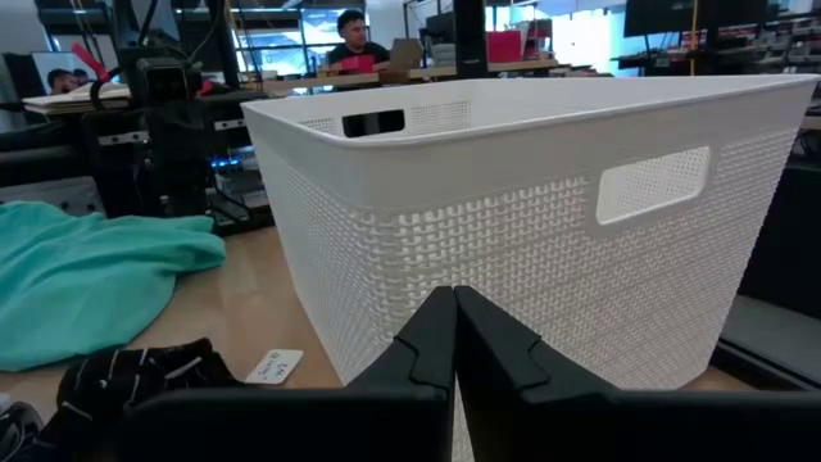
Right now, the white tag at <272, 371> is 12 inches from the gripper tips.
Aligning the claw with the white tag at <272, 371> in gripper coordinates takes 5 inches left and 8 inches down.
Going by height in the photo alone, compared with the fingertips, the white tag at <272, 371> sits lower.
